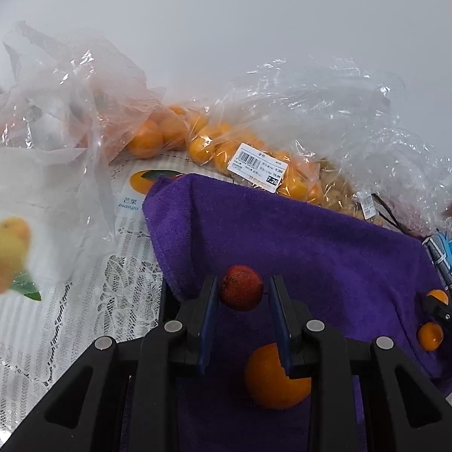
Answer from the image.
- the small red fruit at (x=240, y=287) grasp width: 0.9 inches.
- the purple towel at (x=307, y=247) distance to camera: 8.3 inches.
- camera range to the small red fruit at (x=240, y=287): 4.3 inches.
